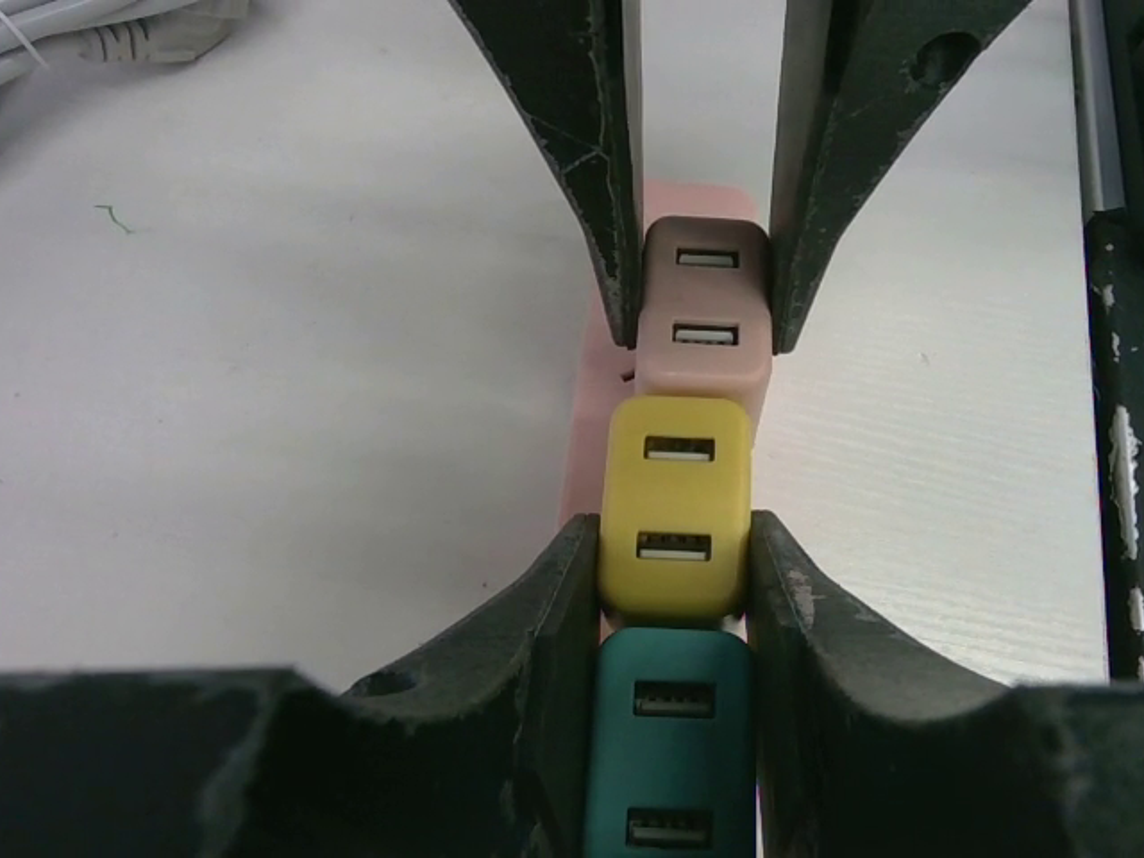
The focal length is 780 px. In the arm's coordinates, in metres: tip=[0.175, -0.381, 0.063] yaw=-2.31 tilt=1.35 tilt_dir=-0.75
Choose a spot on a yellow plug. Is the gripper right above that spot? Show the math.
Yellow plug: pixel (676, 510)
Where the gripper would land: (676, 528)
Gap right in the picture ≈ 0.001 m
Gap up in the picture ≈ -0.004 m
Picture right, in the arm's axes = (cos(yaw), sin(yaw)) = (cos(-2.31), sin(-2.31)) = (-0.674, -0.739)
Picture up, in the arm's axes = (-sin(yaw), cos(yaw)) = (0.739, -0.674)
Move = gap right × picture right + gap up × picture up = 0.001 × (-0.674, -0.739) + (-0.004) × (0.739, -0.674) = (-0.004, 0.002) m
Goal = tip + move = (0.175, -0.381) + (-0.004, 0.002) = (0.171, -0.379) m
Length of the move = √((-0.004)² + 0.002²) = 0.004 m
Lined up (within 0.02 m)? 0.004 < 0.02, so yes
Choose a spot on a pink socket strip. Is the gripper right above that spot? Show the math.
Pink socket strip: pixel (703, 326)
Where the gripper would land: (676, 528)
Gap right in the picture ≈ 0.006 m
Gap up in the picture ≈ 0.032 m
Picture right, in the arm's axes = (cos(yaw), sin(yaw)) = (cos(-2.31), sin(-2.31)) = (-0.674, -0.739)
Picture up, in the arm's axes = (-sin(yaw), cos(yaw)) = (0.739, -0.674)
Move = gap right × picture right + gap up × picture up = 0.006 × (-0.674, -0.739) + 0.032 × (0.739, -0.674) = (0.020, -0.026) m
Goal = tip + move = (0.175, -0.381) + (0.020, -0.026) = (0.195, -0.407) m
Length of the move = √(0.020² + (-0.026)²) = 0.033 m
Lined up (within 0.02 m)? 0.033 ≥ 0.02, so no
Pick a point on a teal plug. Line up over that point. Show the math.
Teal plug: pixel (671, 742)
Where the gripper would land: (676, 528)
Gap right in the picture ≈ -0.001 m
Gap up in the picture ≈ -0.040 m
Picture right, in the arm's axes = (cos(yaw), sin(yaw)) = (cos(-2.31), sin(-2.31)) = (-0.674, -0.739)
Picture up, in the arm's axes = (-sin(yaw), cos(yaw)) = (0.739, -0.674)
Move = gap right × picture right + gap up × picture up = -0.001 × (-0.674, -0.739) + (-0.040) × (0.739, -0.674) = (-0.029, 0.028) m
Goal = tip + move = (0.175, -0.381) + (-0.029, 0.028) = (0.146, -0.353) m
Length of the move = √((-0.029)² + 0.028²) = 0.040 m
Lined up before the move (within 0.02 m)? 0.040 ≥ 0.02, so no
